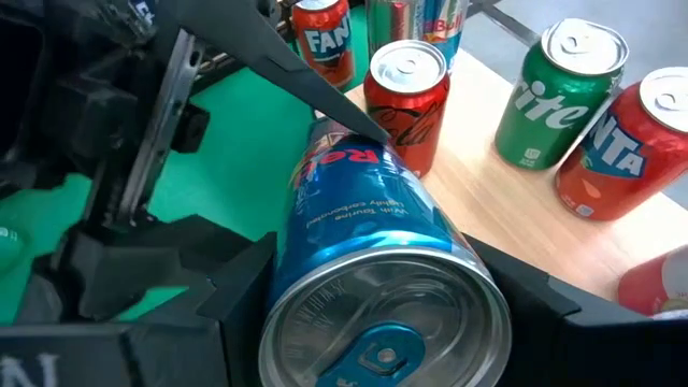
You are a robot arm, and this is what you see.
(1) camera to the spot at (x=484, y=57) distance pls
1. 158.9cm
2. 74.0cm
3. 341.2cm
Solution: 1
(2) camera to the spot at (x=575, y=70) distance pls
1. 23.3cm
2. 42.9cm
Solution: 1
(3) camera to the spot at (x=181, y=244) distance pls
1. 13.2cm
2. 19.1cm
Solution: 1
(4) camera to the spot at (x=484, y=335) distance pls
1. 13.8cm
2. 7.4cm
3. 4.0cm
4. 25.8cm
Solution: 2
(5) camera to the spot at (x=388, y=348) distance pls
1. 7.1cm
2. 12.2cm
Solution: 1
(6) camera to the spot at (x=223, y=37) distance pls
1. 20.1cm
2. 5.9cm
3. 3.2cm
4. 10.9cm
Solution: 4
